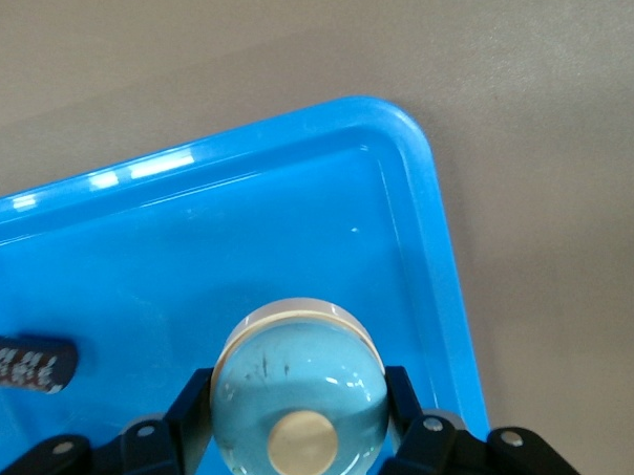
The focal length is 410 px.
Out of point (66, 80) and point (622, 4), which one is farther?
point (66, 80)

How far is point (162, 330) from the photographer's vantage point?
0.258 meters

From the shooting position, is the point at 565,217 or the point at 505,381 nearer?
the point at 565,217

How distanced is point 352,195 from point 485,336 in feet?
0.377

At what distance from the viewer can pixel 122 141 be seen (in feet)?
0.773

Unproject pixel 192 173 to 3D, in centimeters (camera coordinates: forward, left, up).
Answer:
(20.6, 6.3, 3.2)

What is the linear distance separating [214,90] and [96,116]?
0.237 ft

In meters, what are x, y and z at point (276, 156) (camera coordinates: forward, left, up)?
(0.208, 0.021, 0.041)

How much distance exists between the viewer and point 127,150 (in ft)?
0.776

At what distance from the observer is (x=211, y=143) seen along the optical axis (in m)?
0.196

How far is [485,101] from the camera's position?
0.209 meters

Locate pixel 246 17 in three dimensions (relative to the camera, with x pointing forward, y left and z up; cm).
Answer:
(21.4, 3.7, 11.7)

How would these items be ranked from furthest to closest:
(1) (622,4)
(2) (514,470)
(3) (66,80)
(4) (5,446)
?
(4) (5,446), (3) (66,80), (1) (622,4), (2) (514,470)

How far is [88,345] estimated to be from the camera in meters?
0.267

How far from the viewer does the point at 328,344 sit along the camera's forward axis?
12.8 centimetres

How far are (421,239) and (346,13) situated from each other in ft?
0.403

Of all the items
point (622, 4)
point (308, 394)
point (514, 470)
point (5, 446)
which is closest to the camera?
point (514, 470)

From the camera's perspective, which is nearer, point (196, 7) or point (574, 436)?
point (196, 7)

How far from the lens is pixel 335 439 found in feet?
0.380

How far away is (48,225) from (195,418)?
176 mm

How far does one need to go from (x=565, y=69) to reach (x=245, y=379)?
211mm

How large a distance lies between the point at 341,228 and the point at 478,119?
0.305 feet

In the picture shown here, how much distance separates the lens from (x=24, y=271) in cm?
25.9
